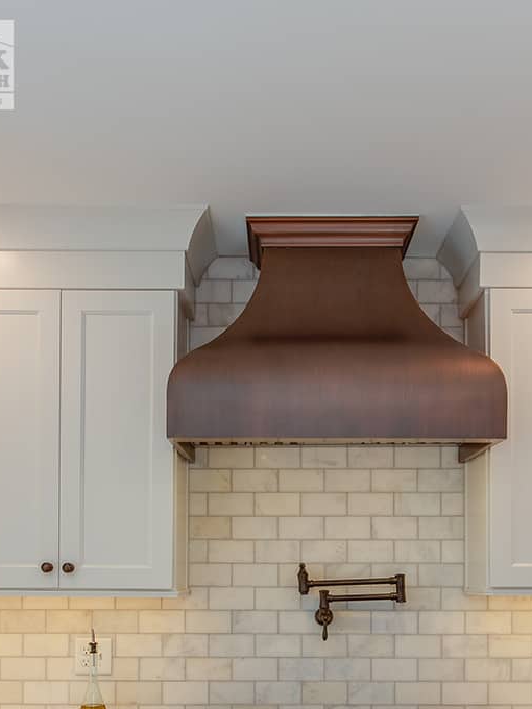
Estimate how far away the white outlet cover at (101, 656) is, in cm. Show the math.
Edge pixels: (86, 634), (86, 674)
True size: about 11.8 cm
Apparent size = 674 - 634 = 40 px
Focal length: about 970 px
Distance from the camera = focal length * true size / apparent size = 970 * 11.8 / 40 = 286.1 cm
